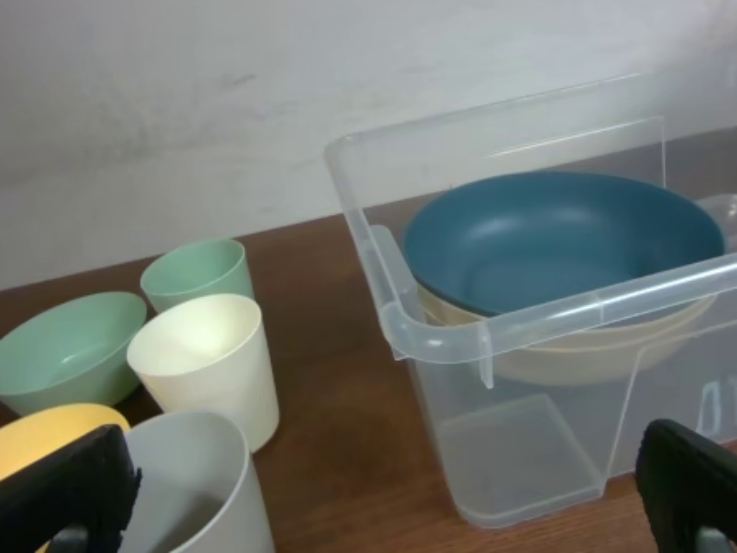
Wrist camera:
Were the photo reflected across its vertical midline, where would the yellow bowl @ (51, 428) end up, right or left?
Right.
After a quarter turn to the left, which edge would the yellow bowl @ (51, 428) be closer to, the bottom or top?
Bottom.
